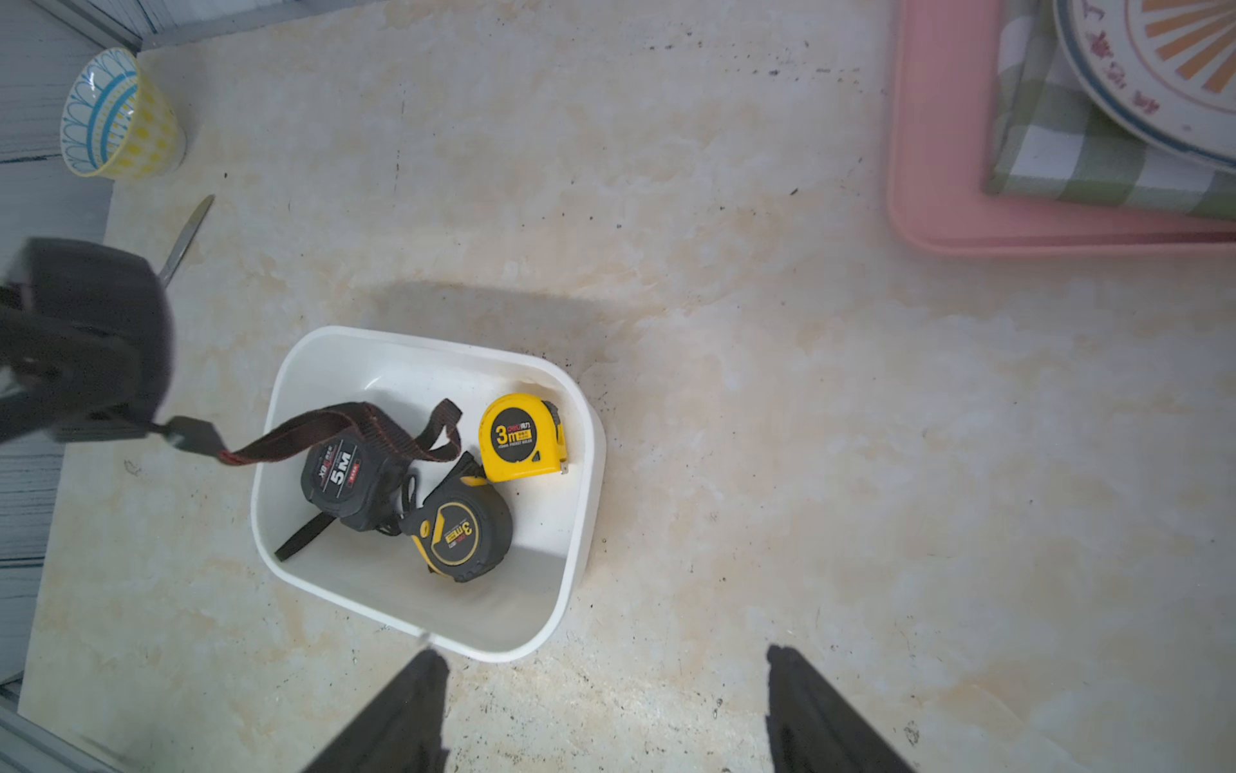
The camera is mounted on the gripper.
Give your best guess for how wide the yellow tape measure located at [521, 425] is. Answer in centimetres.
~5.8 cm.
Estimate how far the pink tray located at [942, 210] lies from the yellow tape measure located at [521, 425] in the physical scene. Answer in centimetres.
~27.6 cm.
